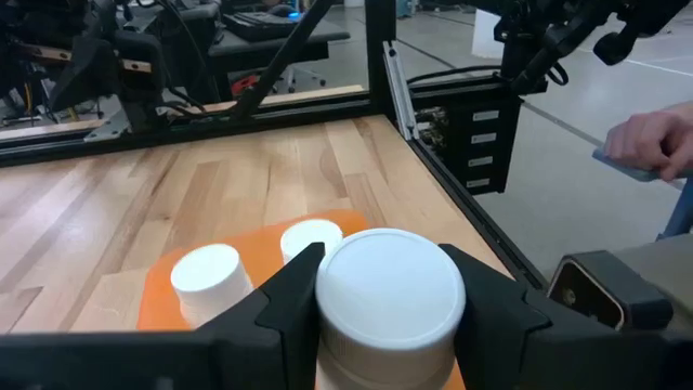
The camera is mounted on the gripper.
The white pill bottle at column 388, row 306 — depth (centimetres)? 8.5 cm
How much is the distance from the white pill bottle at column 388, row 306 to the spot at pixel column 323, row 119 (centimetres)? 51.3 cm
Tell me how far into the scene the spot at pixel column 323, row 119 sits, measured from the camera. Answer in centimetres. 57.1 cm
